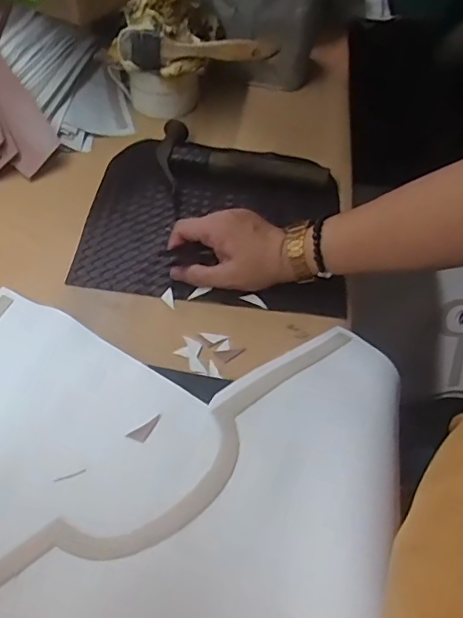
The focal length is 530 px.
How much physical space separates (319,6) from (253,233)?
1.514 ft

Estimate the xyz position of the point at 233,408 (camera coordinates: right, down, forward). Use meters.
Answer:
(0.001, 0.078, 0.406)

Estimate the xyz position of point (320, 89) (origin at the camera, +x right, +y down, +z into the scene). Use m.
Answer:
(0.114, -0.283, 0.728)

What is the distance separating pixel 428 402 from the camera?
0.73 metres

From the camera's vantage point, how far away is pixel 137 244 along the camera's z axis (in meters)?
0.54

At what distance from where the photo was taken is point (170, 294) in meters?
0.51

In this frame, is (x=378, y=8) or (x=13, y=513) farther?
(x=378, y=8)

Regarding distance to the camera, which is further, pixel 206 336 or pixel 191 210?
pixel 191 210

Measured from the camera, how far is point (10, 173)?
1.903 ft

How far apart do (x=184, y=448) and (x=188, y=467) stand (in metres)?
0.01

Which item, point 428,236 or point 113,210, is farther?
point 113,210

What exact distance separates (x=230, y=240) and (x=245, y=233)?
16 mm

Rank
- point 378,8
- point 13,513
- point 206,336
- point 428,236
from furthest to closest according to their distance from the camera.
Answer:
point 378,8 → point 206,336 → point 428,236 → point 13,513

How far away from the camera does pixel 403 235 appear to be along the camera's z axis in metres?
0.44

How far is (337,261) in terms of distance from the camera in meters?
0.47

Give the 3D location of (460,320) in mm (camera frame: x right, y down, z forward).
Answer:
(388, 24, 938)

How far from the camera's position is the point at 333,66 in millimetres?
764

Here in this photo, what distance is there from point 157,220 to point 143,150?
0.440ft

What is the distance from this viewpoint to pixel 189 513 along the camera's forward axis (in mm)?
362

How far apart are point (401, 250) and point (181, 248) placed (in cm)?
19.8

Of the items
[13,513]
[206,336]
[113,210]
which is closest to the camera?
[13,513]

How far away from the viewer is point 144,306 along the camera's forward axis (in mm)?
499

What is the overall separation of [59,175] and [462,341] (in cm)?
62.9
